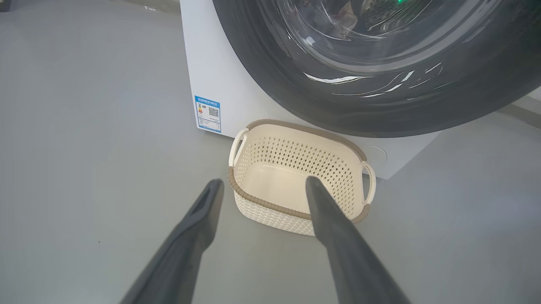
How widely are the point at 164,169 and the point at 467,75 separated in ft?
2.012

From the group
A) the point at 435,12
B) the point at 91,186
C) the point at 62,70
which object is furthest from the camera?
the point at 62,70

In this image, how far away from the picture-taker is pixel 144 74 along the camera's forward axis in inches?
27.00

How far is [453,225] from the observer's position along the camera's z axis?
529 millimetres

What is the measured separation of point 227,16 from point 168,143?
371 mm

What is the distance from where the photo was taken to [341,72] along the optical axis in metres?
0.350

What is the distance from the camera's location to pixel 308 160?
1.767 ft

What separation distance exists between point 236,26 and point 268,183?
0.355 meters

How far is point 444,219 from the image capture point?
539mm

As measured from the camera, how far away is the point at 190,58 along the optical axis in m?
0.420

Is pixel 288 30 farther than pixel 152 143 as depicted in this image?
No

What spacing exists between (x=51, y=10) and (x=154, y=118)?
808 millimetres

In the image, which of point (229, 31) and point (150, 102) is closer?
point (229, 31)

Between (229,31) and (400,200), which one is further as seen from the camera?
(400,200)

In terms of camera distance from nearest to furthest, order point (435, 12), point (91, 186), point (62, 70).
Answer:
point (435, 12)
point (91, 186)
point (62, 70)

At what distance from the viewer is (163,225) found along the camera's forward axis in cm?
41.7

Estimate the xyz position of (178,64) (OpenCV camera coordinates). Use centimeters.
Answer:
(-33.2, -31.0, 73.8)

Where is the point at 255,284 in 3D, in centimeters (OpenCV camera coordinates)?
(-2.6, 24.9, 37.5)

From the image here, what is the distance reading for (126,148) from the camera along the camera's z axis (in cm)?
52.2

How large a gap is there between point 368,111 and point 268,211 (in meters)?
0.252

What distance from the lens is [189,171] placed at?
1.674 ft

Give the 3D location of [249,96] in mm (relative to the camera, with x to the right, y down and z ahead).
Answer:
(-45, -117, 458)
